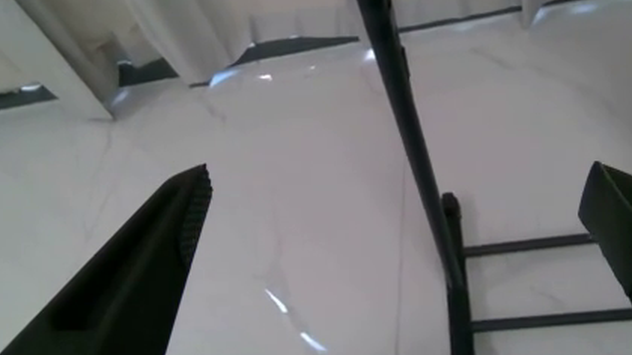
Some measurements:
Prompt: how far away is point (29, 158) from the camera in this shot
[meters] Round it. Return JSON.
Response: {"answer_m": 1.57}

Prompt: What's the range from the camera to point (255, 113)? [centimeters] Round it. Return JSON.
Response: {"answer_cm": 134}

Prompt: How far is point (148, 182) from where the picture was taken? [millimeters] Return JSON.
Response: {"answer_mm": 1291}

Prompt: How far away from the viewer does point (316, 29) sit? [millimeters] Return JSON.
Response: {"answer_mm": 1399}

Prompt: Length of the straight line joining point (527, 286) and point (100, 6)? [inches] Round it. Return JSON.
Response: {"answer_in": 52}

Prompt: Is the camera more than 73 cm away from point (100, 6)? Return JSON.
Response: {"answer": true}

